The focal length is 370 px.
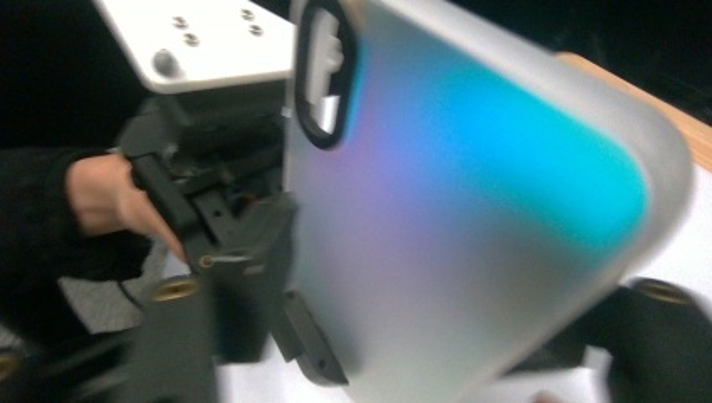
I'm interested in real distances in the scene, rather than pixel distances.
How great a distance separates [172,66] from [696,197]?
414mm

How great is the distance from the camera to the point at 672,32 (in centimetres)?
115.2

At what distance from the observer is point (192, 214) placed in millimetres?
148

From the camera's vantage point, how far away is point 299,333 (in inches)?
5.56

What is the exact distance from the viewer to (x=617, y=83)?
19.04 inches

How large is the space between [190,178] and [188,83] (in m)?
0.046

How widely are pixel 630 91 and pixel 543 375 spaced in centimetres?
41.8

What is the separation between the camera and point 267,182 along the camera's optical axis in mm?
168

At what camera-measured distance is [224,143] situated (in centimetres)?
16.1

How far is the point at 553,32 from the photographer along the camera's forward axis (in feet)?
4.357

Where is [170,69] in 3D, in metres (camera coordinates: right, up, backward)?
(-0.060, 0.043, -0.118)

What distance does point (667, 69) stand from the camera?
123.4 centimetres

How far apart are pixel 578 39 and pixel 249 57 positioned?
5.015ft

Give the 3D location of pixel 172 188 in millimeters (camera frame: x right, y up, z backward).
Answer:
(-75, 5, -150)

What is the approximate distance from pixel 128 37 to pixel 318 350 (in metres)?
0.127

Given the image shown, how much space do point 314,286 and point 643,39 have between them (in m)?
1.538

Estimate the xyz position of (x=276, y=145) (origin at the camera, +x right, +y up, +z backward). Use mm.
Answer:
(-37, 26, -173)

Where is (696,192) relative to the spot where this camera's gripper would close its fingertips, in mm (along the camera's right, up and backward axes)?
(295, 14, -211)

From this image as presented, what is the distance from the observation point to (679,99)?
1.261 metres
